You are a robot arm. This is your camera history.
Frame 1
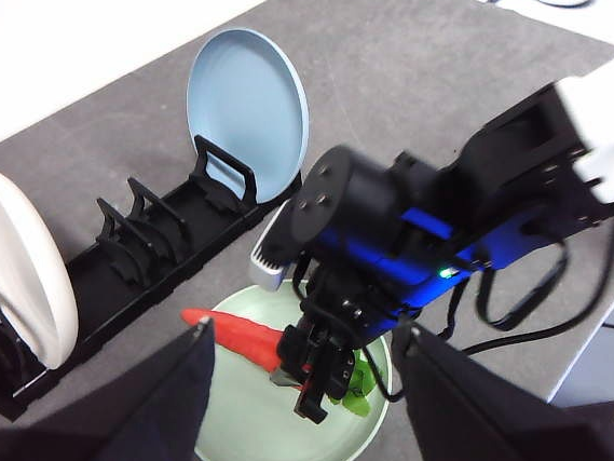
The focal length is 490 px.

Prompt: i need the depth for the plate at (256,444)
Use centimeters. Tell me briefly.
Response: It's about 42.7 centimeters away.

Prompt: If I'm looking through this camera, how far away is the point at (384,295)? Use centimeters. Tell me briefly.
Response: Estimated at 28.9 centimeters.

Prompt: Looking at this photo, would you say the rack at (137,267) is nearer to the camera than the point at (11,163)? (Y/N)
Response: Y

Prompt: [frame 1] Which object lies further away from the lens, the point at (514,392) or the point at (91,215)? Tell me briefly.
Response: I'd go with the point at (91,215).

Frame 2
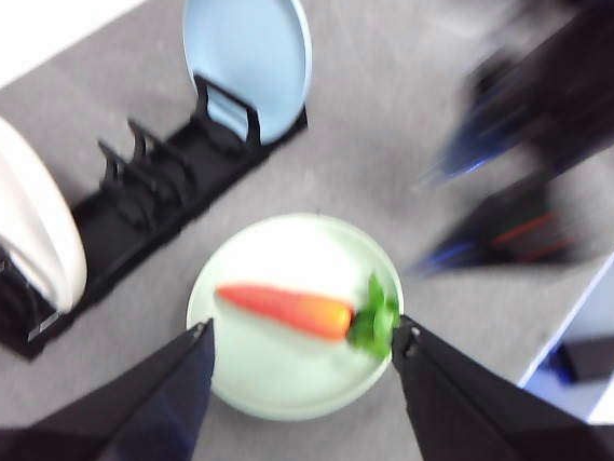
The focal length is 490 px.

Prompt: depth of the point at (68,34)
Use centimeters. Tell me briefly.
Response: The camera is 78.0 centimeters from the point at (68,34).

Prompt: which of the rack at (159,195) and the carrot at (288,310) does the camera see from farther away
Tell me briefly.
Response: That's the rack.

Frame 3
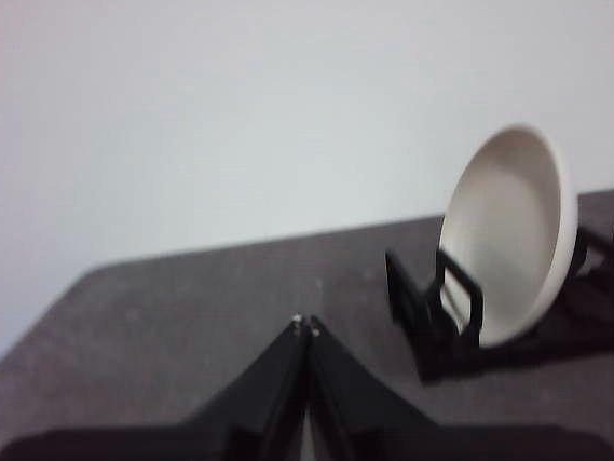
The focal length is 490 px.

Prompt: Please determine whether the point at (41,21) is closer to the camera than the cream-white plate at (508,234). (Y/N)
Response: N

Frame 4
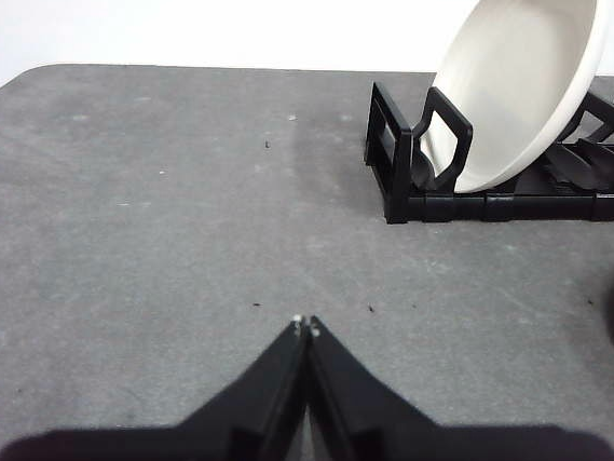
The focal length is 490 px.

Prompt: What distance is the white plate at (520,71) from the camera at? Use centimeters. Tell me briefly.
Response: The white plate at (520,71) sits about 41.1 centimeters away.

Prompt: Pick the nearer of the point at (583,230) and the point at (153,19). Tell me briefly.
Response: It looks like the point at (583,230) is nearer.

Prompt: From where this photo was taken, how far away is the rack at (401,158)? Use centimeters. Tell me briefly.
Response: 37.9 centimeters, roughly.

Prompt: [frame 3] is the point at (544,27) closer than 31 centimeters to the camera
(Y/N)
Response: N

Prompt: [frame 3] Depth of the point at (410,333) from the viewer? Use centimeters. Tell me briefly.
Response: About 48.6 centimeters from the camera.

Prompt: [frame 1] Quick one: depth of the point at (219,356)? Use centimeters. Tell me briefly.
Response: The camera is 48.0 centimeters from the point at (219,356).

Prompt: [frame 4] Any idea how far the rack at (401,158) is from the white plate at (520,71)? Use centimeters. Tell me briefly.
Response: Around 13.3 centimeters, point to point.

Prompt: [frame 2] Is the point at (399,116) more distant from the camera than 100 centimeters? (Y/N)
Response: N

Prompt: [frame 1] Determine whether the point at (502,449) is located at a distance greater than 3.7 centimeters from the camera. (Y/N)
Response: Y

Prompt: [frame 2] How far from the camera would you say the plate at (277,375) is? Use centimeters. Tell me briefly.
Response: Estimated at 43.5 centimeters.

